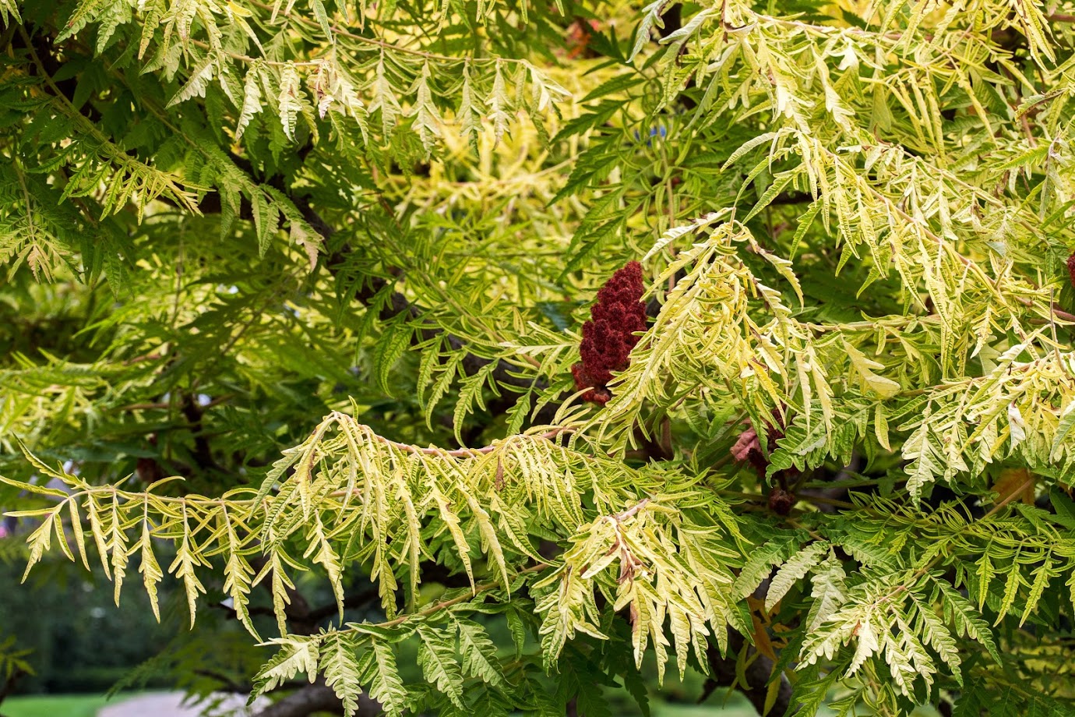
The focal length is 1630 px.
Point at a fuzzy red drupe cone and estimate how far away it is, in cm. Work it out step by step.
Pixel: (611, 332)
Opposite edges: (587, 400), (636, 261)
Span in the image = sqrt((636 - 587)**2 + (400 - 261)**2) = 147 px
Physical span ~ 14.0 cm
Depth = focal length * physical span / span in the image = 1630 * 14.0 / 147 = 155.2 cm
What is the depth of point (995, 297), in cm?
151.7
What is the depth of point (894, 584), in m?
1.44
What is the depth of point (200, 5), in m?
1.51
